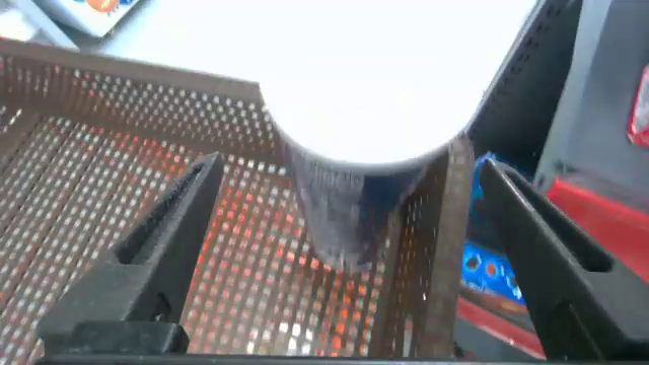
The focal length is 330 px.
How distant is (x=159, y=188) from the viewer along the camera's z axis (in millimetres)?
305

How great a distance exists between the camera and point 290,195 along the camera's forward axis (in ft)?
0.983

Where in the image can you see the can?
[350,197]

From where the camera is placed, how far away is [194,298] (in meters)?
0.266

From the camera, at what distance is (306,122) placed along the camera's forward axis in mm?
92
